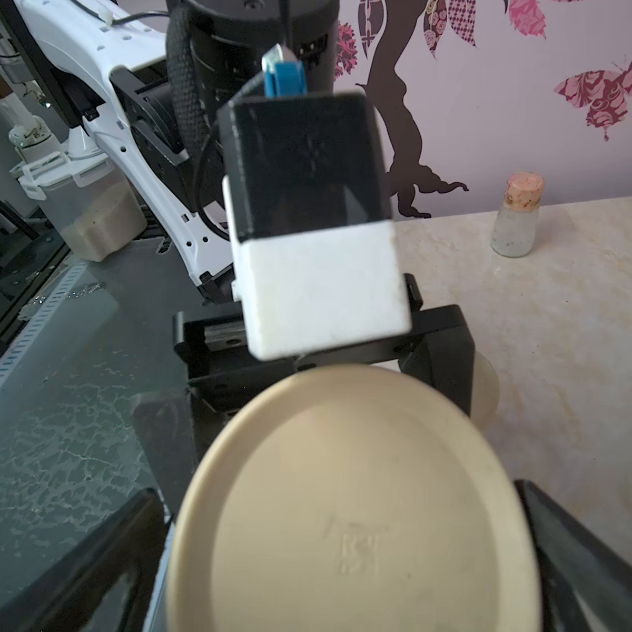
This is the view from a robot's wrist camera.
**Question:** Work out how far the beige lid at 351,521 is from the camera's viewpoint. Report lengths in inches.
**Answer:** 3.2 inches.

